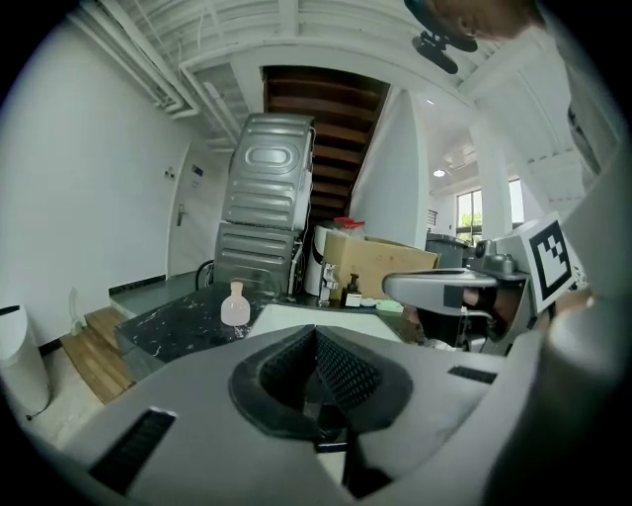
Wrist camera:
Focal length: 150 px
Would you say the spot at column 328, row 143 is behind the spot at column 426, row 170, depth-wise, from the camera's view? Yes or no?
yes
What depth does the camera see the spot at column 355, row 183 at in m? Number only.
2.04
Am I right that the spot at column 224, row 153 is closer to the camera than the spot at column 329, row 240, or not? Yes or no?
no
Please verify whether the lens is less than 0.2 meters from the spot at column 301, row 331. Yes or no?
yes
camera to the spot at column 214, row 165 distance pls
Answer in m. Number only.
2.32
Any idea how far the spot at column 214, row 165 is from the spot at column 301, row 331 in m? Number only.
3.43
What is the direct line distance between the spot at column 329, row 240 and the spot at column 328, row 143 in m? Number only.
1.48
